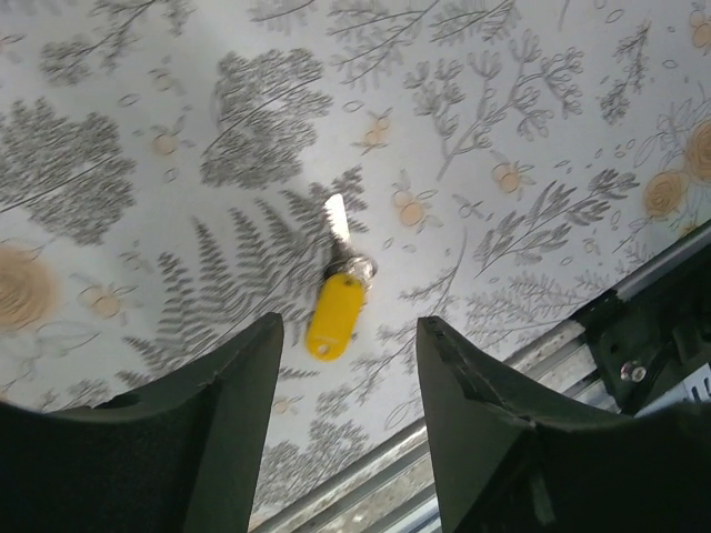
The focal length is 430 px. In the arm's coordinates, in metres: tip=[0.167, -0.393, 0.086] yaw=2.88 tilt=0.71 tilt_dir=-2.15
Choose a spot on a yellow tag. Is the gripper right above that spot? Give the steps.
Yellow tag: at (341, 297)
Where the gripper would land: (311, 278)
Offset right in the image ~ 0.015 m
Offset up in the image ~ -0.008 m
Image right, in the arm's axes = (cos(yaw), sin(yaw)) = (cos(2.88), sin(2.88)) = (-0.966, 0.259)
Image up, in the arm's axes = (-sin(yaw), cos(yaw)) = (-0.259, -0.966)
Move = offset right * image right + offset up * image up = 0.015 * (-0.966, 0.259) + (-0.008) * (-0.259, -0.966) = (-0.012, 0.012) m
Goal = tip + move = (0.167, -0.393) + (-0.012, 0.012) = (0.155, -0.381) m
Distance to move = sqrt((-0.012)**2 + 0.012**2) = 0.017 m
Lined up (within 0.02 m)? 0.017 < 0.02, so yes
